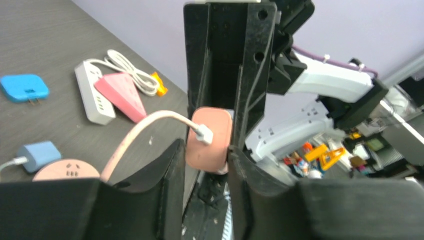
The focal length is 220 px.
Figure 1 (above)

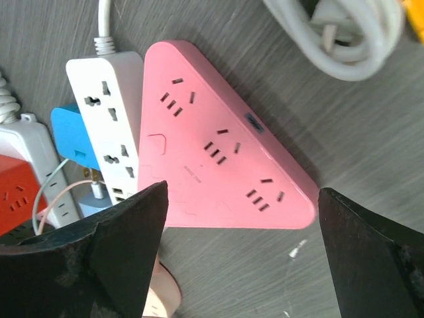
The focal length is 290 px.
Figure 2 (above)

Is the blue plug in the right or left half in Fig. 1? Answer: left
